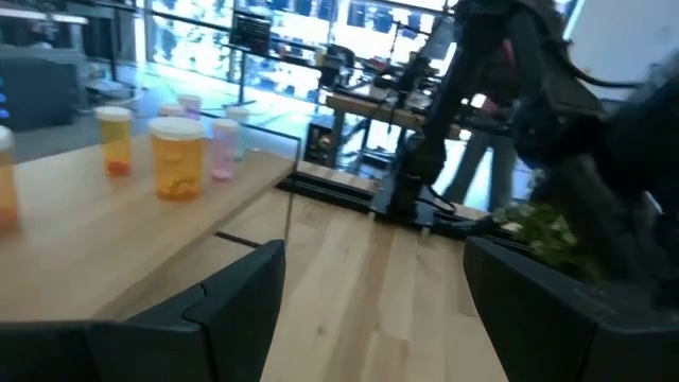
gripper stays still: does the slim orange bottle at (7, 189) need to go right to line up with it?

Yes.

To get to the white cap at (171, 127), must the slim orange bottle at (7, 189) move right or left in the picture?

right

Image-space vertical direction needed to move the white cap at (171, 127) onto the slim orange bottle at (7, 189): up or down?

down

